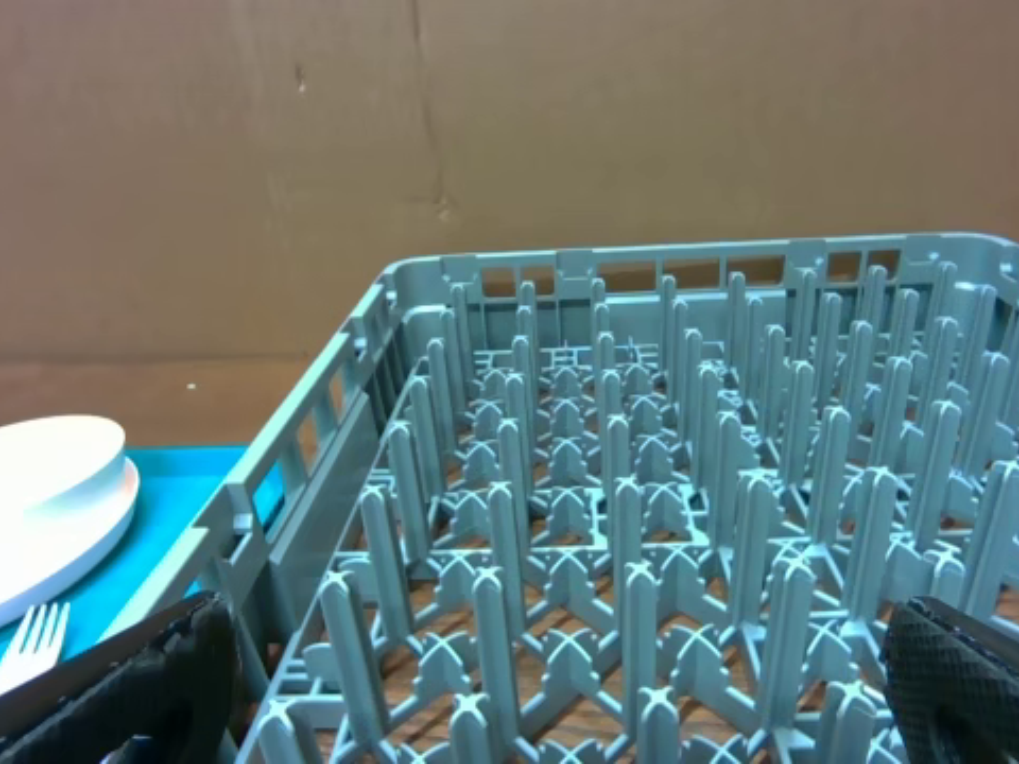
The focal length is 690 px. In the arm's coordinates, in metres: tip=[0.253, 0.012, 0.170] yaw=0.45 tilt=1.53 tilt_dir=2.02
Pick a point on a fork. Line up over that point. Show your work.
Fork: at (30, 656)
Going straight down, the gripper lands: below the image
Gap right in the image ~ -0.257 m
Gap up in the image ~ 0.155 m
Image right, in the arm's axes = (cos(yaw), sin(yaw)) = (cos(0.45), sin(0.45)) = (0.900, 0.435)
Image up, in the arm's axes = (-sin(yaw), cos(yaw)) = (-0.435, 0.900)
Move = gap right * image right + gap up * image up = -0.257 * (0.900, 0.435) + 0.155 * (-0.435, 0.900) = (-0.299, 0.028) m
Target = tip + move = (0.253, 0.012) + (-0.299, 0.028) = (-0.046, 0.040) m
Length of the move = sqrt((-0.299)**2 + 0.028**2) = 0.300 m
Lined up to begin with (within 0.02 m)? 0.300 >= 0.02, so no
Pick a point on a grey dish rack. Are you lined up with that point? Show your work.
Grey dish rack: at (582, 470)
Going straight down, the gripper lands: below the image
Gap right in the image ~ 0.004 m
Gap up in the image ~ 0.287 m
Image right, in the arm's axes = (cos(yaw), sin(yaw)) = (cos(0.45), sin(0.45)) = (0.900, 0.435)
Image up, in the arm's axes = (-sin(yaw), cos(yaw)) = (-0.435, 0.900)
Move = gap right * image right + gap up * image up = 0.004 * (0.900, 0.435) + 0.287 * (-0.435, 0.900) = (-0.121, 0.260) m
Target = tip + move = (0.253, 0.012) + (-0.121, 0.260) = (0.132, 0.272) m
Length of the move = sqrt((-0.121)**2 + 0.260**2) = 0.287 m
Lined up (within 0.02 m)? 0.287 >= 0.02, so no
